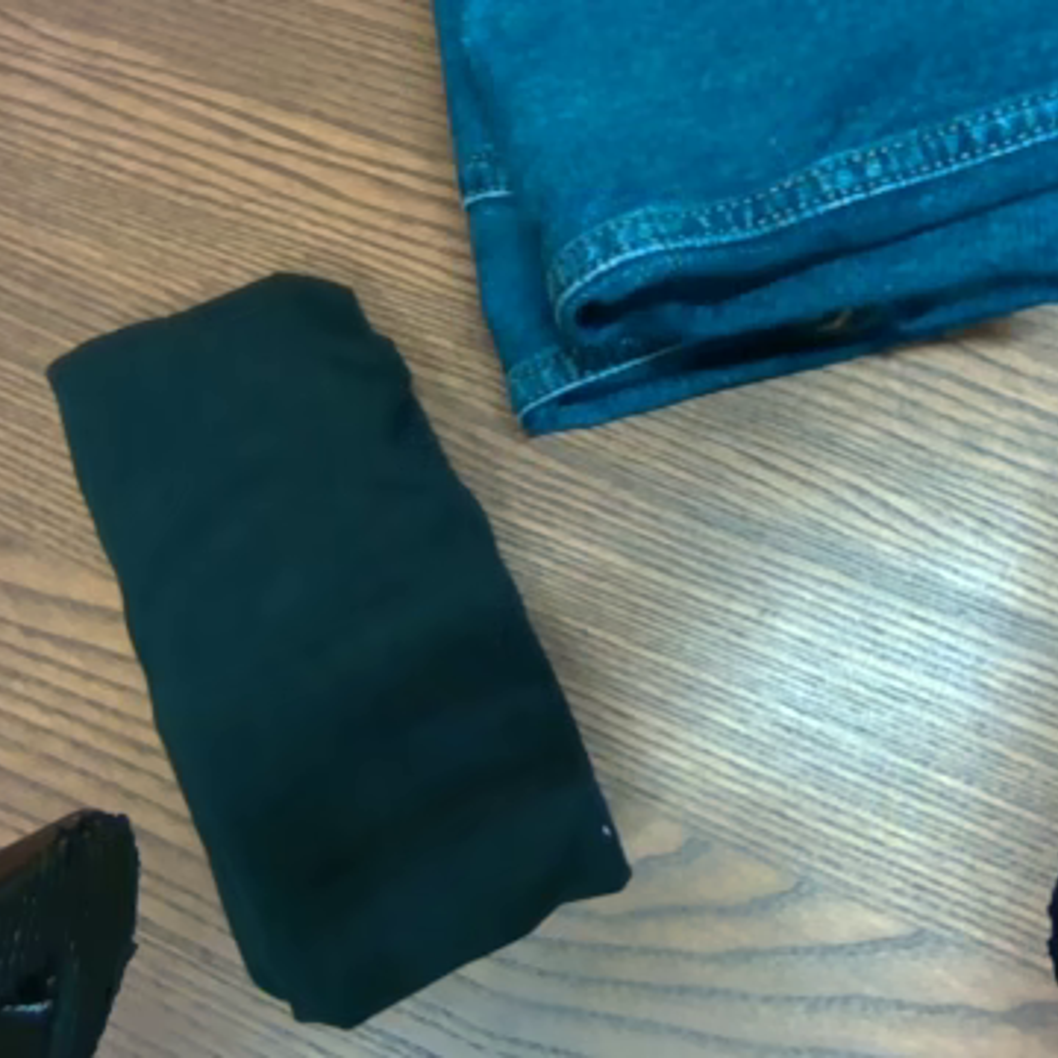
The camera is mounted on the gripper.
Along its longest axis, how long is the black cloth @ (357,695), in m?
It measures roughly 0.185 metres.
